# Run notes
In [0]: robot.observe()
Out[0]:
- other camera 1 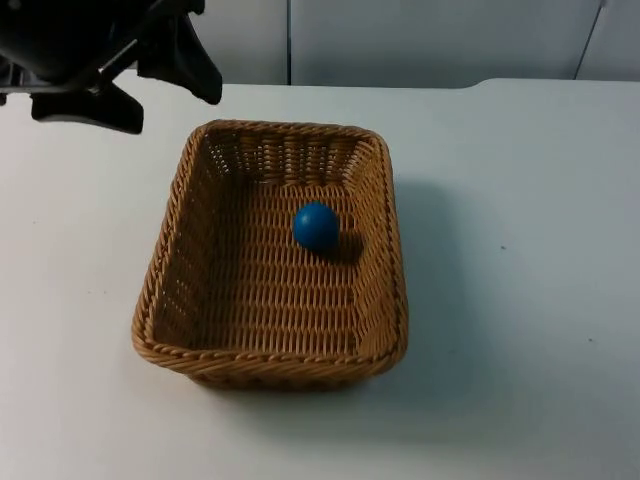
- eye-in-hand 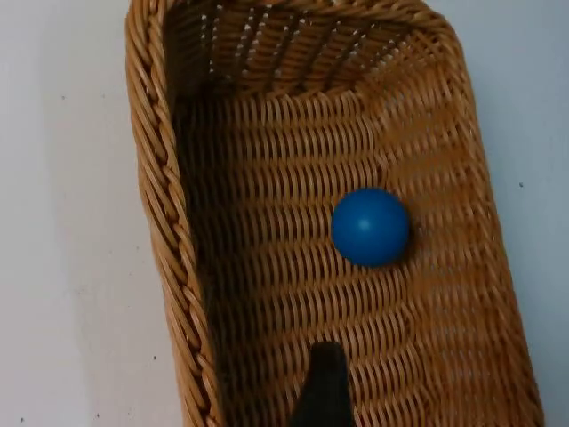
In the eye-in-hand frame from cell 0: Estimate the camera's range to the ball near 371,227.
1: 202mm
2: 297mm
2
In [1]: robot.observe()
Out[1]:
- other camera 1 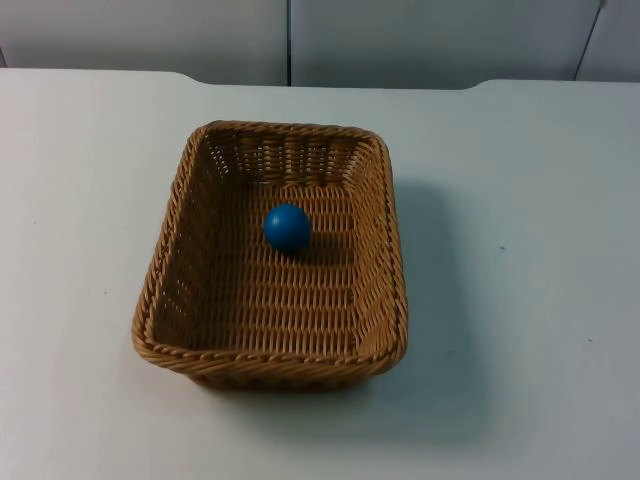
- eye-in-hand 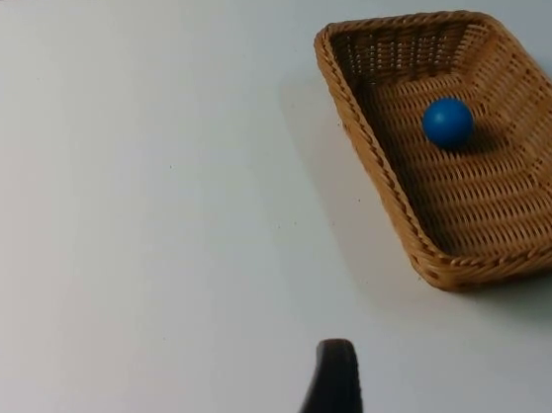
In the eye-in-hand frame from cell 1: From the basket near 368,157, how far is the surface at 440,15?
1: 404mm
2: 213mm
2
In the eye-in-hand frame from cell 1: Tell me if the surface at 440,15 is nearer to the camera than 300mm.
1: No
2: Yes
1
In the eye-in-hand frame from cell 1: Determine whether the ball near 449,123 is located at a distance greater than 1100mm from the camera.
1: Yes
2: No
2
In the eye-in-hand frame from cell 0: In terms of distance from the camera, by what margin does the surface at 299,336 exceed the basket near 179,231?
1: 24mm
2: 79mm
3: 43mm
2
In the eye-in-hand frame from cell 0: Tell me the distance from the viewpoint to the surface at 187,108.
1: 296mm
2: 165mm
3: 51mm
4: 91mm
1
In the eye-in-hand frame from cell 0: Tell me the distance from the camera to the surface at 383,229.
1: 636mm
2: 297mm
2
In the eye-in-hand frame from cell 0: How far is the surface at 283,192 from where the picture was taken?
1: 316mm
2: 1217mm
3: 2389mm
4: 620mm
1
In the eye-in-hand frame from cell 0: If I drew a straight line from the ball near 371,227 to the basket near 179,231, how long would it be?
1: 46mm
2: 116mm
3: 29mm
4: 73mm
2
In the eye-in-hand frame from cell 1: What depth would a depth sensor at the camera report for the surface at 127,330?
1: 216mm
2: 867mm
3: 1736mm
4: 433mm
4
